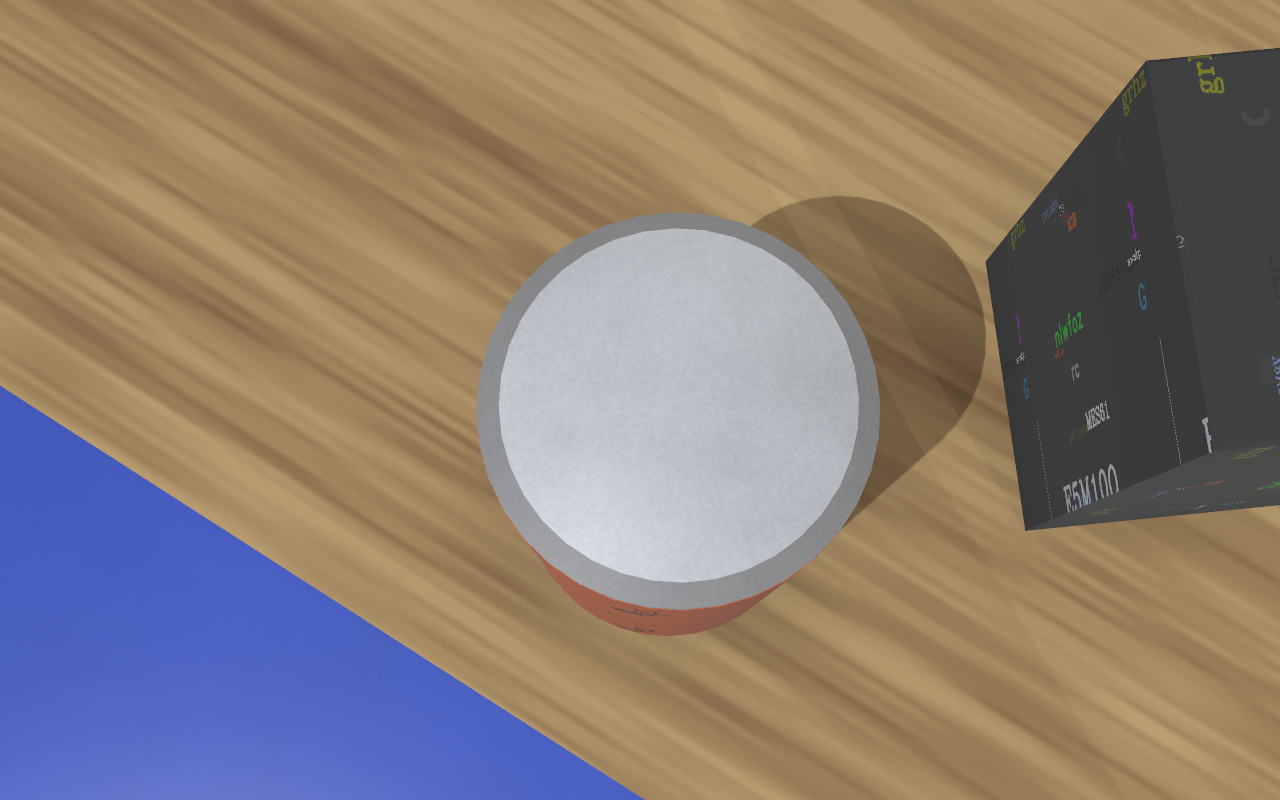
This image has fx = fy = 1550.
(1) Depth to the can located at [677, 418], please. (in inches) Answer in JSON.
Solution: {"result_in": 9.8}
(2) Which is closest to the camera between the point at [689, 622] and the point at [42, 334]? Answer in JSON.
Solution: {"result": "point at [689, 622]"}
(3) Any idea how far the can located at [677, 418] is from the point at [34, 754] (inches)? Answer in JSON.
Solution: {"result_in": 7.8}
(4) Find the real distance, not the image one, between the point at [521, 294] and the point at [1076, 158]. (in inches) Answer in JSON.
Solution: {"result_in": 4.6}
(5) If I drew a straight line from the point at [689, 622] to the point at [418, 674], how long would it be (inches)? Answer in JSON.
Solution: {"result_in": 3.7}
